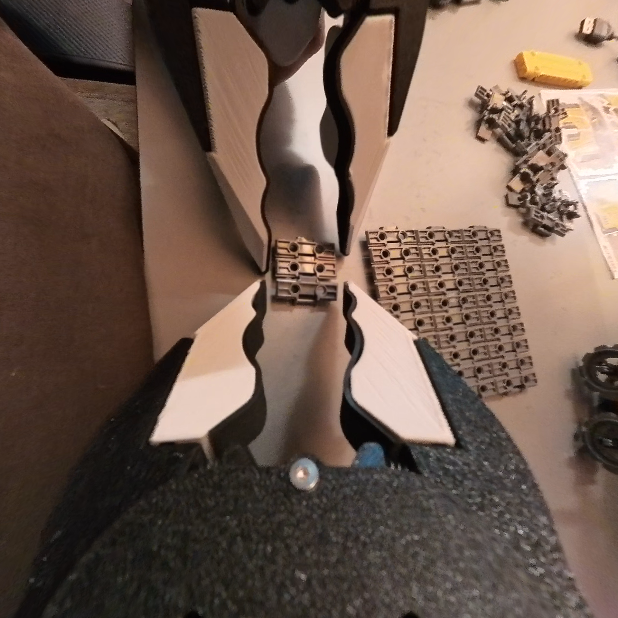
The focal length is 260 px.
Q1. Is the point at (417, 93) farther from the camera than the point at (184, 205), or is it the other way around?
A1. the point at (417, 93)

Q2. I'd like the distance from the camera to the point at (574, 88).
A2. 26.8cm

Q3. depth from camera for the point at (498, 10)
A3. 25.6cm

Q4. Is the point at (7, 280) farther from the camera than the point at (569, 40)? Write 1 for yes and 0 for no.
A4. 0

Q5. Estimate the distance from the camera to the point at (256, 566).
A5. 4.1cm

